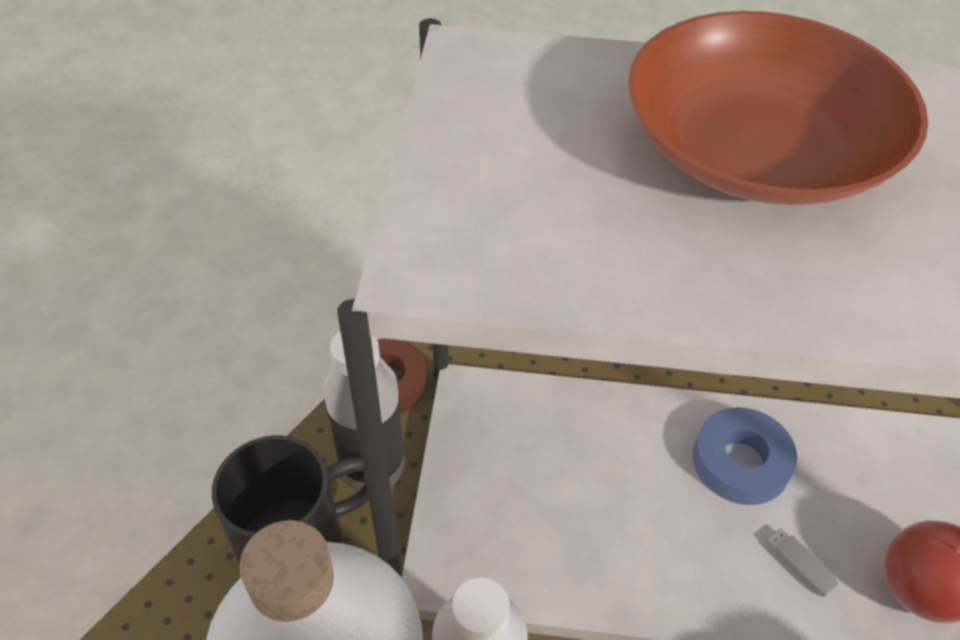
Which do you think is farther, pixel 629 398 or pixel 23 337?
pixel 23 337

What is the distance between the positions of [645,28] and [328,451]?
69.03 inches

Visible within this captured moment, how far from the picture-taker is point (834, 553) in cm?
63.0

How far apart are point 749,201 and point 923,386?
107mm

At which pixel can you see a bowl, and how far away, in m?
(776, 107), 0.442 m

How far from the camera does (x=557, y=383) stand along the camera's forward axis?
71.7 centimetres

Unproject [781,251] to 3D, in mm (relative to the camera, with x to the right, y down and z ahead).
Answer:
(128, -29, 387)

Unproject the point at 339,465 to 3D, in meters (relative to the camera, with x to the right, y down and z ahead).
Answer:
(-0.092, 0.096, 0.598)

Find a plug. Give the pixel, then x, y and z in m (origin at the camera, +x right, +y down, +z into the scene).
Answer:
(802,563), at (0.218, 0.164, 0.615)

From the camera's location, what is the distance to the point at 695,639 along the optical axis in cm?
59.1

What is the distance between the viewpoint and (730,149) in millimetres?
422

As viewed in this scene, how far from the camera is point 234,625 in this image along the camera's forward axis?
0.339 meters

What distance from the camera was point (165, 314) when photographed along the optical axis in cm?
159.8

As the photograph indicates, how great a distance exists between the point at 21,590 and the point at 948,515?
1.189m

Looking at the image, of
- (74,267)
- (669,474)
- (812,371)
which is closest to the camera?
(812,371)

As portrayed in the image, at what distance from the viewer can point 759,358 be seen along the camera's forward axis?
1.167ft

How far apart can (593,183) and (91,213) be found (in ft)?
5.145

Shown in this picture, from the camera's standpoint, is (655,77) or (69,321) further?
(69,321)

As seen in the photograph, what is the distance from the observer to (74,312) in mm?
1598
